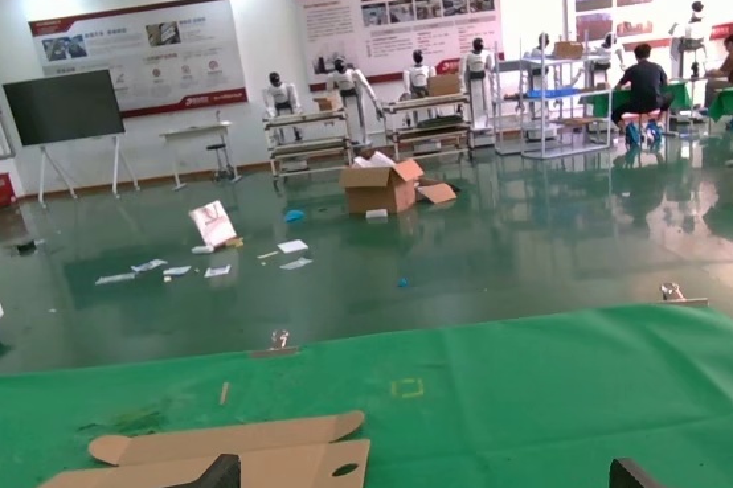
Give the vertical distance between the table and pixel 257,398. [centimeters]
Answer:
0.0 cm
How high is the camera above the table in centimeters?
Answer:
33.8 cm
